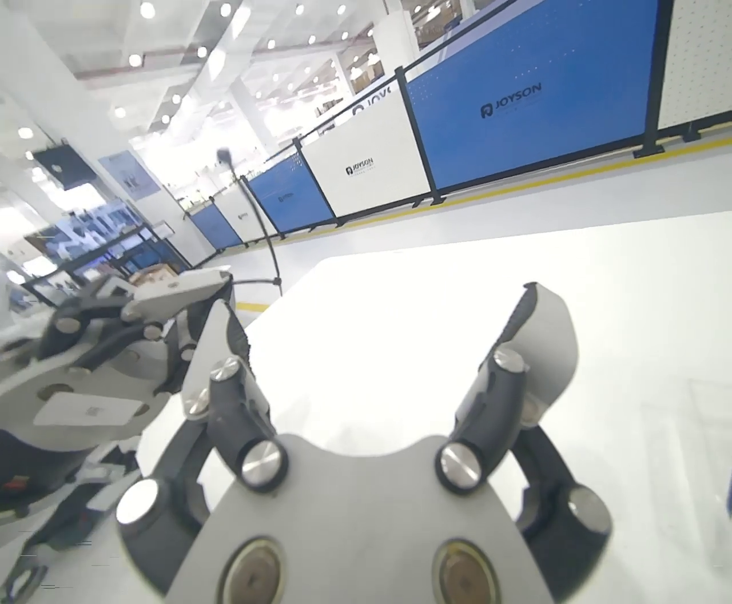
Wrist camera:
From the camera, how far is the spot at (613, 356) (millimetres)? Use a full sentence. Along the camera's viewing axis, the spot at (613, 356) is 241 millimetres out.
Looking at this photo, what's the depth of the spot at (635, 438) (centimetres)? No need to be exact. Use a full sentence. The depth of the spot at (635, 438) is 19 centimetres.
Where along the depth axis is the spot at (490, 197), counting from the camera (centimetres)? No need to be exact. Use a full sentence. The distance between the lens and the spot at (490, 197) is 209 centimetres.
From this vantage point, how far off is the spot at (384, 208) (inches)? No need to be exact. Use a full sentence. In camera coordinates, the spot at (384, 208) has a depth of 114 inches.
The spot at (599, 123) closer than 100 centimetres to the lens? No
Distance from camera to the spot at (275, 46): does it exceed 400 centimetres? Yes
